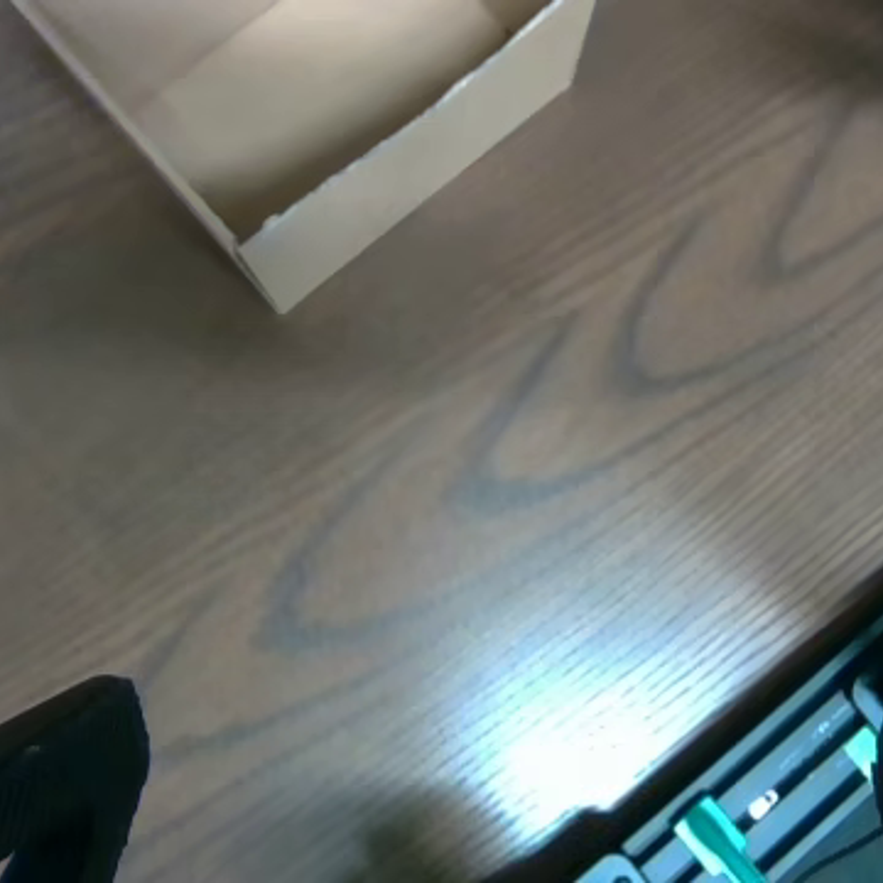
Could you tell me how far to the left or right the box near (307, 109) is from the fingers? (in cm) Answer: The lateral offset of the box near (307, 109) from the gripper fingertips is 10.0 cm to the left.
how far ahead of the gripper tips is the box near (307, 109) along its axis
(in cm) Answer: Depth-wise, along the approach, the box near (307, 109) lies in front of the fingers by 36.3 cm.
